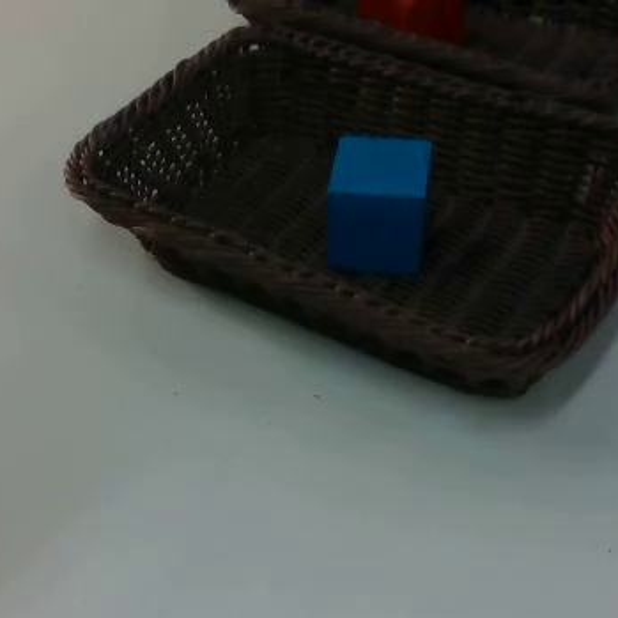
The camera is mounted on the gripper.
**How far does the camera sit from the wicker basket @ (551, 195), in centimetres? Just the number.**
59.2

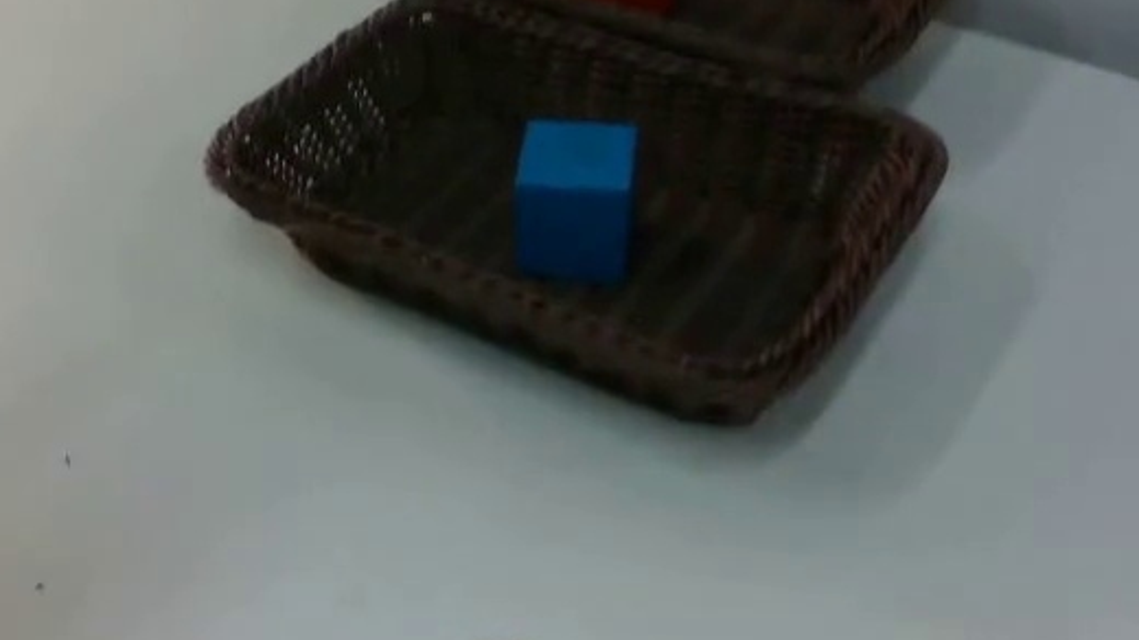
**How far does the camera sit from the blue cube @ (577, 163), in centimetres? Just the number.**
57.5

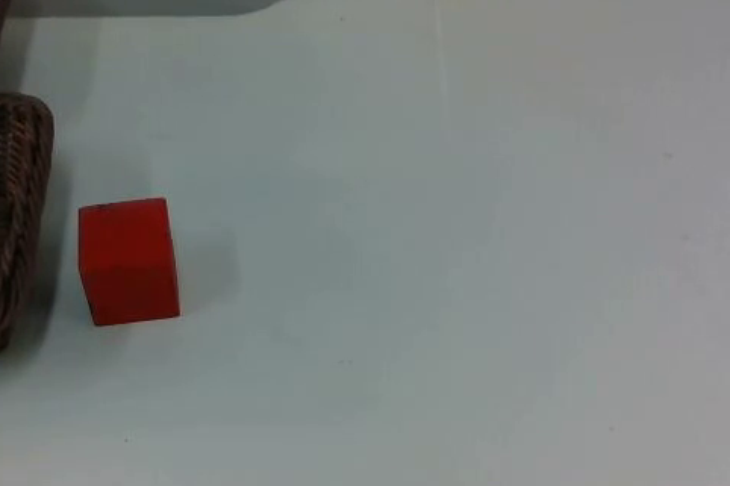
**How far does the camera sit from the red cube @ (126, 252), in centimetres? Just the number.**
48.4

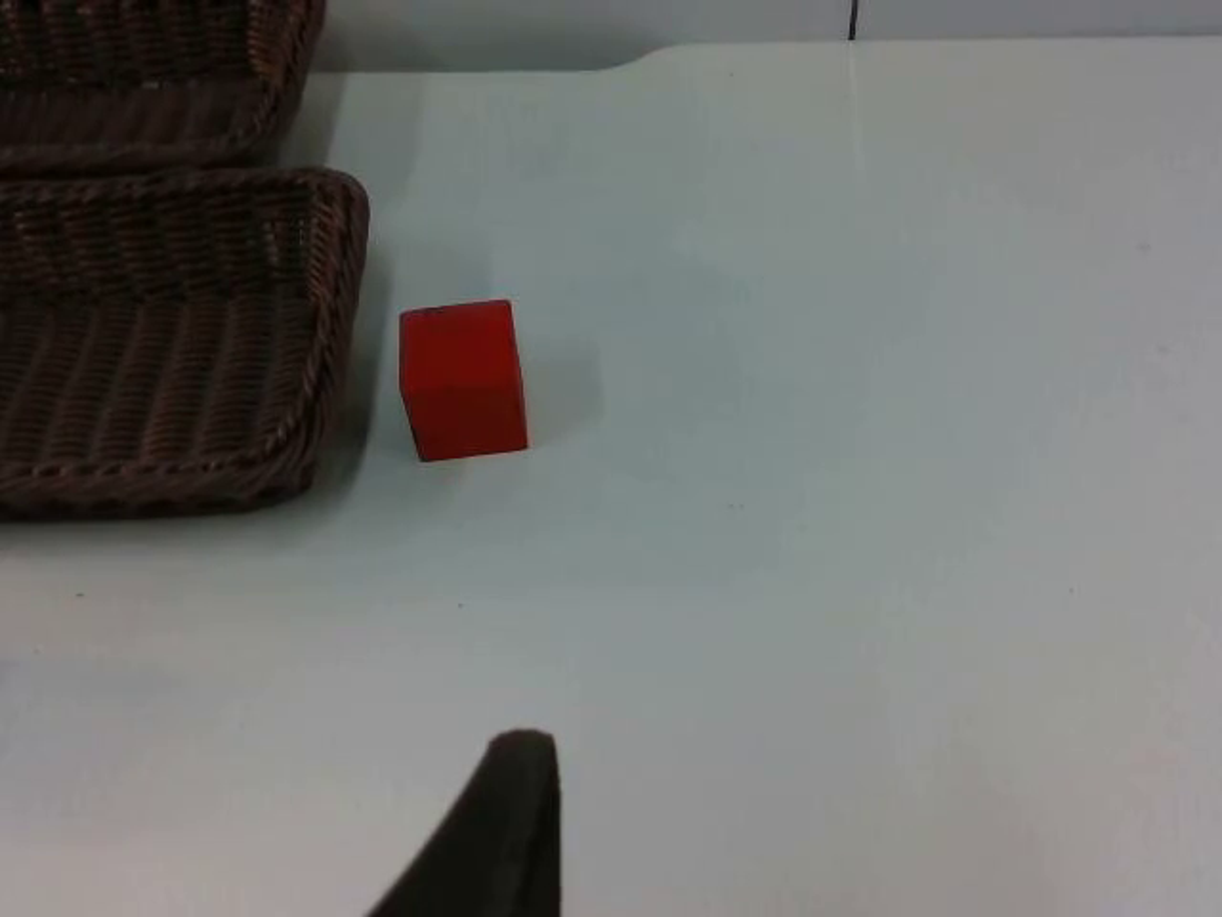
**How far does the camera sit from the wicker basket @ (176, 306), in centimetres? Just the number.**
57.6

